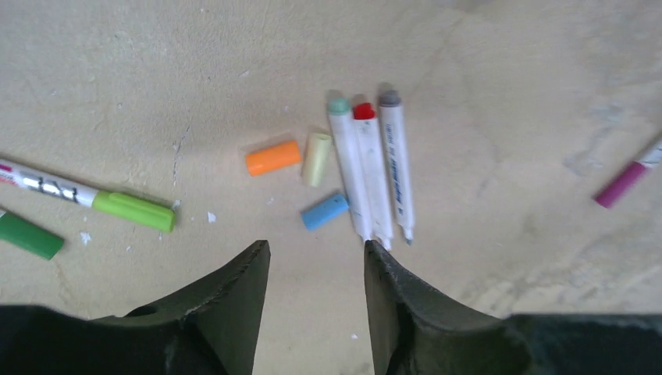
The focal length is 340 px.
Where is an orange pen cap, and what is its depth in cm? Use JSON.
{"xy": [281, 155], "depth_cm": 18.5}
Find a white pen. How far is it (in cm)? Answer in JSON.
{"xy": [389, 98], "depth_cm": 18.8}
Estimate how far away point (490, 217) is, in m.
0.26
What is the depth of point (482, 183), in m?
0.24
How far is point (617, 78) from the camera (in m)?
0.23
